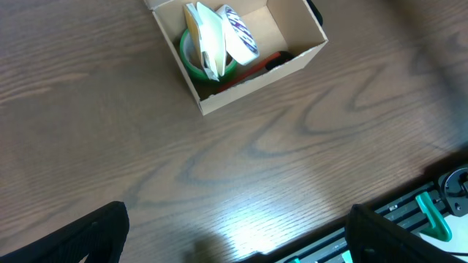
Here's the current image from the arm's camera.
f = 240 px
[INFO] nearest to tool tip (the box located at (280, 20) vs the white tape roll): The white tape roll
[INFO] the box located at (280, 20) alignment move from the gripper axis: Right 7.5 cm, up 6.5 cm
